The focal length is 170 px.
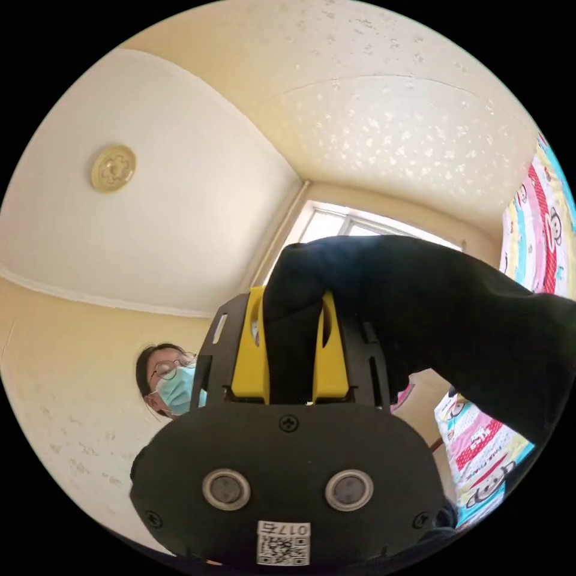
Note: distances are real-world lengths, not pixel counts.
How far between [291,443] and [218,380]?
0.129 feet

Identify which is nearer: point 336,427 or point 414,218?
point 336,427

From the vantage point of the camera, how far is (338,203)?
5.851 feet

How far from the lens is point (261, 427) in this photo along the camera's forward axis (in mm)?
42

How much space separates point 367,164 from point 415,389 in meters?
2.020

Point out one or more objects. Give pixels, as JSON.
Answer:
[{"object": "round ceiling fixture", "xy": [113, 168]}, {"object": "window", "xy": [348, 225]}]

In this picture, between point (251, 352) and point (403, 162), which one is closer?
point (251, 352)

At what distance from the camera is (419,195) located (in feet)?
3.585

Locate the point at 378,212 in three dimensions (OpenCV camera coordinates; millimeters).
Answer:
(923, -841, 1457)

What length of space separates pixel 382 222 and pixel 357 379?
6.312 feet

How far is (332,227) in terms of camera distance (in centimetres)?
207.7

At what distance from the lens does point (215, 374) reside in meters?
0.064

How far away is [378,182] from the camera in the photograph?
1306mm

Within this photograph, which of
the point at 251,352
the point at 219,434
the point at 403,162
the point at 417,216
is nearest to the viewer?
the point at 219,434

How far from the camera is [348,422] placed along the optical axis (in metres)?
0.043

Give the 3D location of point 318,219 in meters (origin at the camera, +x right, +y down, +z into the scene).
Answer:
(0.434, -1.060, 2.216)

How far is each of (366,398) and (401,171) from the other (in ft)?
5.556

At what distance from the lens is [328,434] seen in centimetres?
4.0
